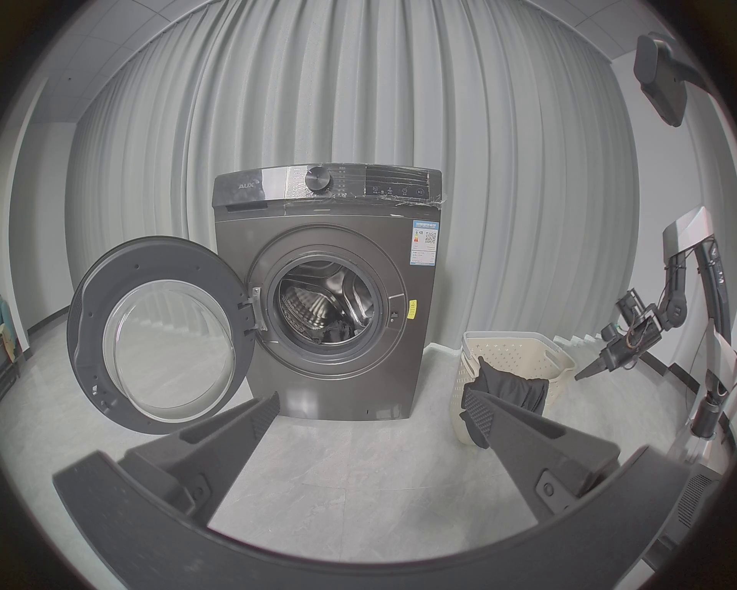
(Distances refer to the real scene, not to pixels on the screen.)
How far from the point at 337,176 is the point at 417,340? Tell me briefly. About 19 inches apart.
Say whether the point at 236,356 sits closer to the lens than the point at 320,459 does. Yes.
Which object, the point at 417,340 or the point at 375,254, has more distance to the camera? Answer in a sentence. It's the point at 417,340.
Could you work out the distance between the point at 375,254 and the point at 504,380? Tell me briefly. Close to 19 inches.
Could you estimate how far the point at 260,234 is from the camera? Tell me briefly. About 18 inches.
